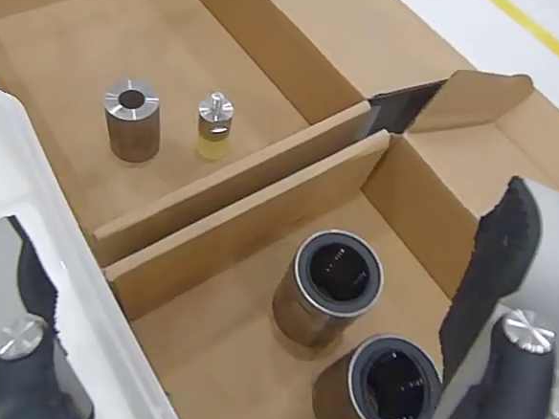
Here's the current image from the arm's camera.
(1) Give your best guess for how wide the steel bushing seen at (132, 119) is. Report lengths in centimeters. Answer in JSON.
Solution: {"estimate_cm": 3.5}
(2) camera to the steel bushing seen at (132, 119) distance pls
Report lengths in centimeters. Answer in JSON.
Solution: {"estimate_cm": 31.4}
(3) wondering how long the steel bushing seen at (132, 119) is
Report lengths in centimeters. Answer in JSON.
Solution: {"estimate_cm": 6.0}
